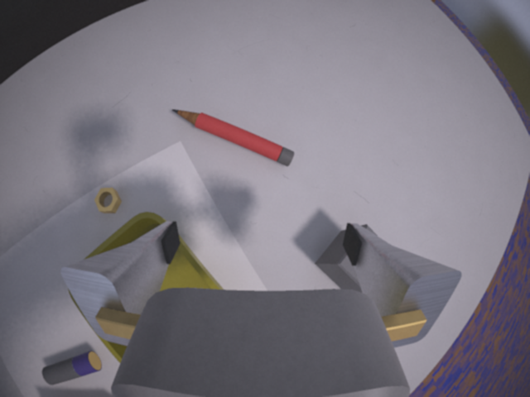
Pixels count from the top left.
need to line up on the battery at (x=72, y=368), how much each way
Report lengths in m. 0.154 to the left; 0.109 down
need to line up on the spot at (x=241, y=119), how much each way
Report lengths in m. 0.019 to the left; 0.043 up
need to line up on the marker at (x=238, y=136), how much each way
Report lengths in m. 0.019 to the left; 0.031 up
need to line up on the spot at (x=42, y=178), how much each way
Report lengths in m. 0.211 to the left; 0.015 up
